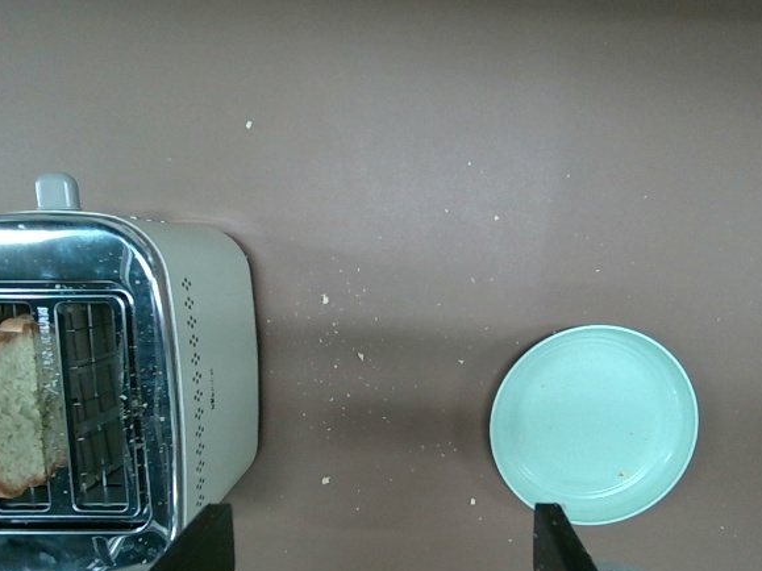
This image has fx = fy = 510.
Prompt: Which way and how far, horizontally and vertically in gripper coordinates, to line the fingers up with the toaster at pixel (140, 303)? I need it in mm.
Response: In the tool frame, pointing the fingers straight at the toaster at pixel (140, 303) calls for a shift of 161 millimetres to the left and 60 millimetres up.

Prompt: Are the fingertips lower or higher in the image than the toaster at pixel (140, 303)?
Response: The fingertips are lower in the image.

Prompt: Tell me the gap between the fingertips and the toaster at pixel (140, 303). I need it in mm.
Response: Distance from the claw tips to the toaster at pixel (140, 303) is estimated at 231 millimetres.

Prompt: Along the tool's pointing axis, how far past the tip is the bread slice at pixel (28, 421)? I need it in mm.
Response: Ignoring sideways offset, the bread slice at pixel (28, 421) is ahead of the fingertips along the gripper's axis by 149 millimetres.

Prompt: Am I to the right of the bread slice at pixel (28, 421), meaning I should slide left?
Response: yes

